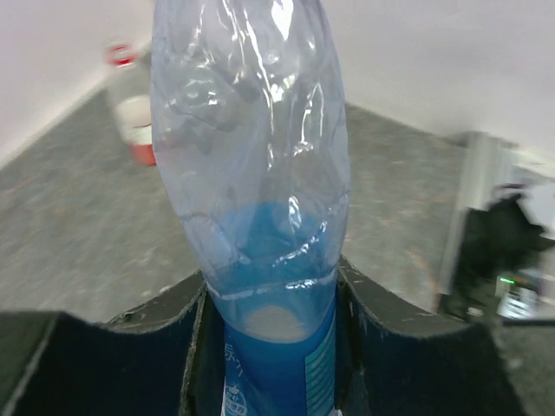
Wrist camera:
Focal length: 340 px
The camera is separated from the spot at pixel (88, 34) by 24.9 inches.
The distance between the lens and the spot at pixel (364, 304) is 3.3 inches.
Comparing how far the spot at pixel (234, 308) and the spot at pixel (143, 41) are from the camera, the farther is the spot at pixel (143, 41).
In the comparison between the spot at pixel (320, 308) and the spot at pixel (155, 212), the closer to the camera is the spot at pixel (320, 308).
The distance from the camera to the spot at pixel (349, 316) is 2.9 inches.
